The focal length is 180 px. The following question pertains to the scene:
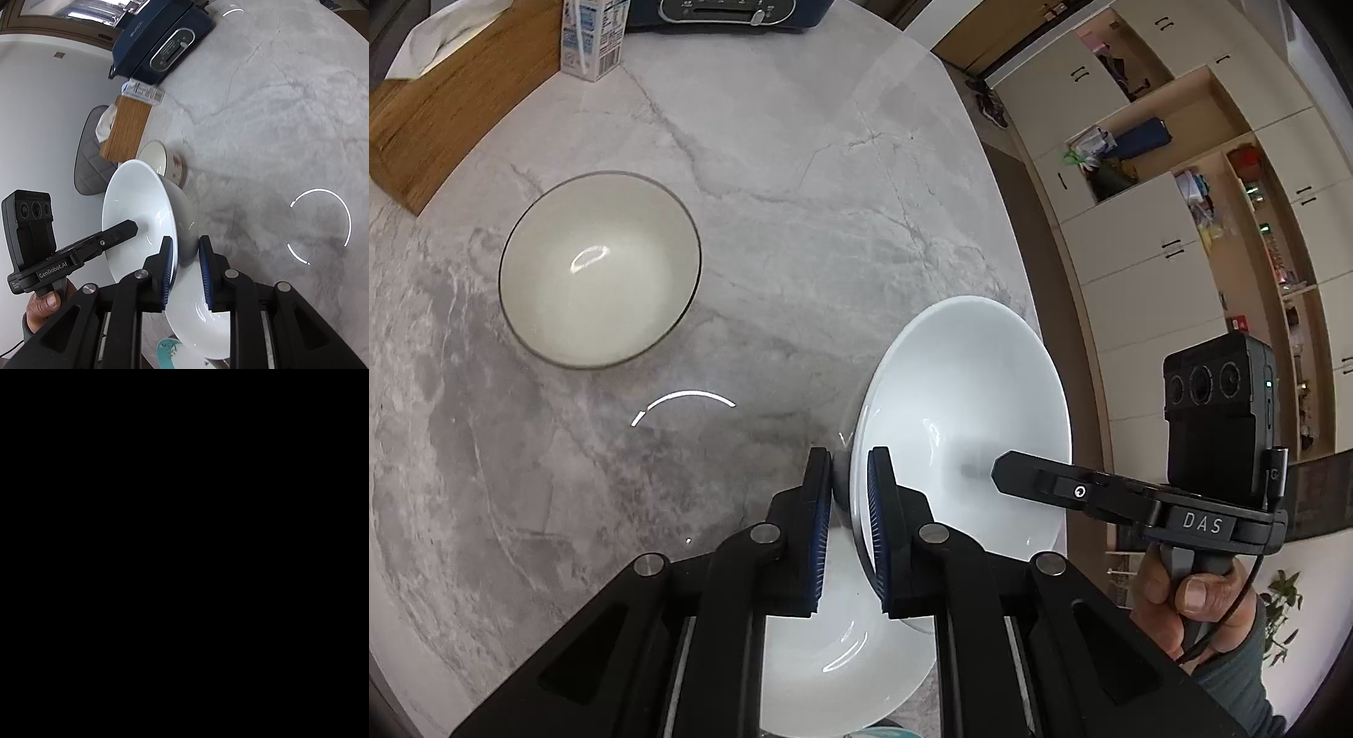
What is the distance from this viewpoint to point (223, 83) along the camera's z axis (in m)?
0.285

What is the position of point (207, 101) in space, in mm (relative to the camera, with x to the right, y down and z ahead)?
(44, -164, 311)

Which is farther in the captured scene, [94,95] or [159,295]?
[94,95]

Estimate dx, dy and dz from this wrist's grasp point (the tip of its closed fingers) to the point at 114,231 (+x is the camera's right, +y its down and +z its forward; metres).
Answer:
(-0.073, 0.002, 0.037)

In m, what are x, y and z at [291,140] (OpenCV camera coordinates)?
(0.136, -0.059, 0.187)

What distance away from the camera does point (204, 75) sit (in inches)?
12.91

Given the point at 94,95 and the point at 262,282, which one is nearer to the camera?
the point at 262,282

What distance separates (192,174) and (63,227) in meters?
0.842

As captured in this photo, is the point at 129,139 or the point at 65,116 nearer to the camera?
the point at 129,139

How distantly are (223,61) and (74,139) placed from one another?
97.8 centimetres

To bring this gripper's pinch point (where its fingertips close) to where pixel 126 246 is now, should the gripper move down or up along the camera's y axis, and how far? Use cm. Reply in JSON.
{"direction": "down", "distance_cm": 2.0}

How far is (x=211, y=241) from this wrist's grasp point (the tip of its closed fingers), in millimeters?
146

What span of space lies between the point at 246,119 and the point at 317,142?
4.51 inches

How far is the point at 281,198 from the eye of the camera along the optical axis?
191mm

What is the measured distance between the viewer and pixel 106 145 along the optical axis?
46.9 centimetres

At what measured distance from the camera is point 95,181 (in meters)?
0.813

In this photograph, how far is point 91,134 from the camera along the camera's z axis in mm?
768

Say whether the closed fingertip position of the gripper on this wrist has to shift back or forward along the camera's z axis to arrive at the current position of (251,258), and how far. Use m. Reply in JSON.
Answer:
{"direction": "forward", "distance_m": 0.079}

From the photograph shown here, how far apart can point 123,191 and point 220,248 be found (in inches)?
6.58

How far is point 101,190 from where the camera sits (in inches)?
32.69

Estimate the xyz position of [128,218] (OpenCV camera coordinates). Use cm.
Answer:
(-6.0, 3.6, 17.8)

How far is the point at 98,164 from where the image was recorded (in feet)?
2.656

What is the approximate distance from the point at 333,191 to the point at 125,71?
1.692ft

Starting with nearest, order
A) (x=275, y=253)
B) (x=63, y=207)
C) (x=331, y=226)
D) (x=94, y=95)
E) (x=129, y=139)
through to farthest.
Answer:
(x=331, y=226) < (x=275, y=253) < (x=129, y=139) < (x=63, y=207) < (x=94, y=95)

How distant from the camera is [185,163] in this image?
1.088 feet

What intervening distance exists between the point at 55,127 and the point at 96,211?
59.9cm

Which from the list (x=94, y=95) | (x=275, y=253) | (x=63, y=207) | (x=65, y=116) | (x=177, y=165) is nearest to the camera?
(x=275, y=253)
